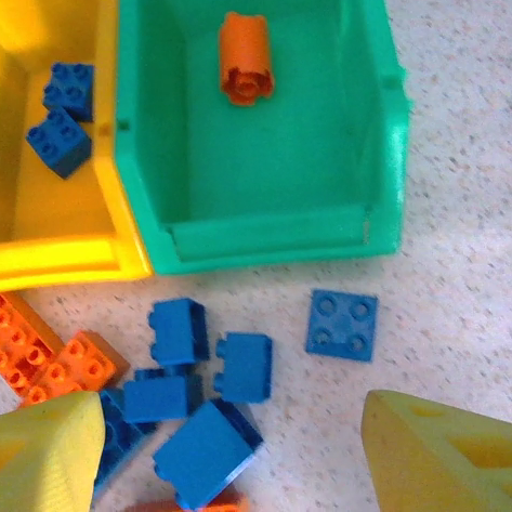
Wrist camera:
Prompt: Suppose the arm on whichever side of the frame is closer handles the orange-red lego @ (18, 343). Is that the right-side arm?
Response: no

Prompt: Facing the camera, which way do I nudge the orange-red lego @ (18, 343) so it gets nearer the small blue lego @ (343, 317), my left or right?
Response: left

Prompt: If the image were flipped only top to bottom, which side of the small blue lego @ (343, 317) would the blue brick @ (58, 141) be on, right or left?
Response: left

